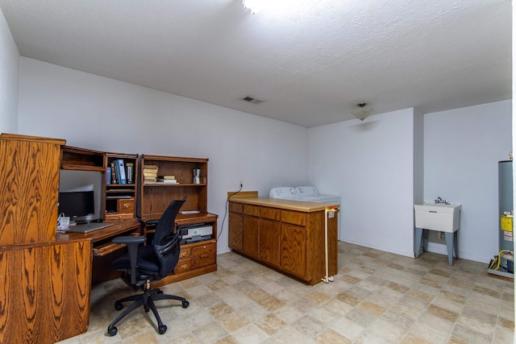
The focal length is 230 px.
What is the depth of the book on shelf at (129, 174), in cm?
276.0
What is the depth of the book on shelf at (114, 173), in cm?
266.0
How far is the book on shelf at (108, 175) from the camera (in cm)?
261.1
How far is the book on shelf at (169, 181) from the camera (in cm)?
304.5
